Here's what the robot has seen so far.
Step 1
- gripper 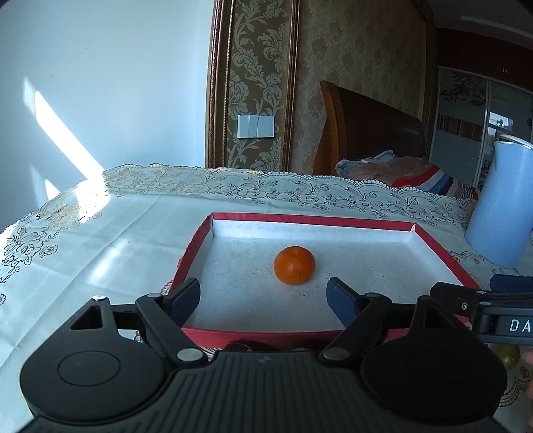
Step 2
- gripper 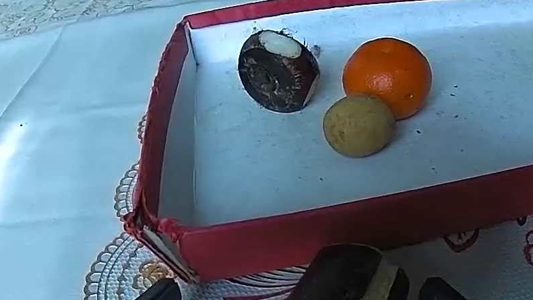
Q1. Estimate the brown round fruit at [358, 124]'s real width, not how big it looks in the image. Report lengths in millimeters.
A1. 31 mm

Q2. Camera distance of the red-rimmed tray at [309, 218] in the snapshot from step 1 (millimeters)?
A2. 340 mm

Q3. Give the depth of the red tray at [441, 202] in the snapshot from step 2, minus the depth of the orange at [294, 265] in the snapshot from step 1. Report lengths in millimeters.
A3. -81 mm

